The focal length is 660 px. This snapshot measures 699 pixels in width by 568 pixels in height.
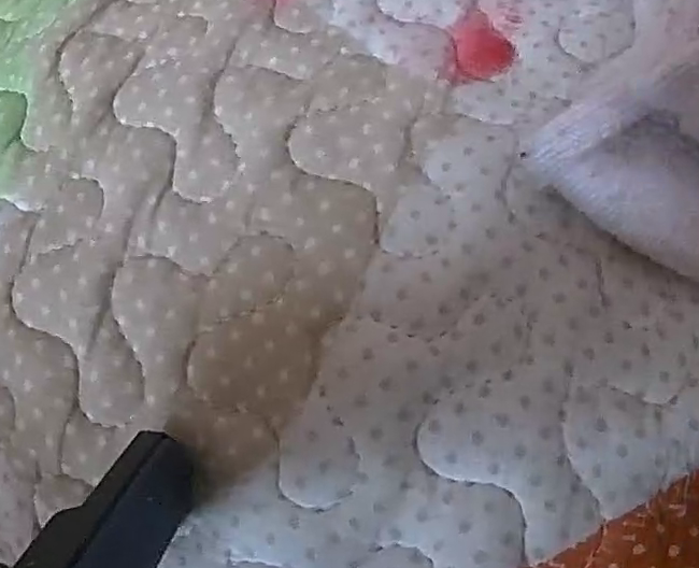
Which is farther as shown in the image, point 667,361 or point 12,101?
point 12,101

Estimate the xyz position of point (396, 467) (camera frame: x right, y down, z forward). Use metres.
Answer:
(0.007, 0.030, 0.106)

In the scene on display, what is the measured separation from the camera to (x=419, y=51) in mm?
137

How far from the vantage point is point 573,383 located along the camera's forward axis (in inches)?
4.19

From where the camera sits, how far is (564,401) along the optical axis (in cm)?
10.6

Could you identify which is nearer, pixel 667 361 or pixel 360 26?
pixel 667 361

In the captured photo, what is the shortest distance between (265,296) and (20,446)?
5.9 cm

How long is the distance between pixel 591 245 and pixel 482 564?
6.0 cm

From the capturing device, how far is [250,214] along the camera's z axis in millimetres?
124

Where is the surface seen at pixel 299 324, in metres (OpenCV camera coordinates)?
(-0.009, 0.007, 0.115)

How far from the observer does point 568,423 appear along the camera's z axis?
0.342 feet

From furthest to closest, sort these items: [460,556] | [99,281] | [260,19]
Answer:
[260,19] → [99,281] → [460,556]

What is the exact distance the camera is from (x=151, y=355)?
0.385 ft

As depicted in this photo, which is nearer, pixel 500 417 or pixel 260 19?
pixel 500 417

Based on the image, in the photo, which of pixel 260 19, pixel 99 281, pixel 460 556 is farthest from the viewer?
pixel 260 19

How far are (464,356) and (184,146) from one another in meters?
0.070

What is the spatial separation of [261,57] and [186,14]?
0.027 m

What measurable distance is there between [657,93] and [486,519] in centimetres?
7.3

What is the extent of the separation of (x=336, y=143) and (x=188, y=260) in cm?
3.7

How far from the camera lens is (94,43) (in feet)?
0.476

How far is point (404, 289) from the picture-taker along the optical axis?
4.53 inches

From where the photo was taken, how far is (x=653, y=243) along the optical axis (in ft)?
0.345

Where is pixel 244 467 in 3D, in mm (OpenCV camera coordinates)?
(-19, 31, 110)
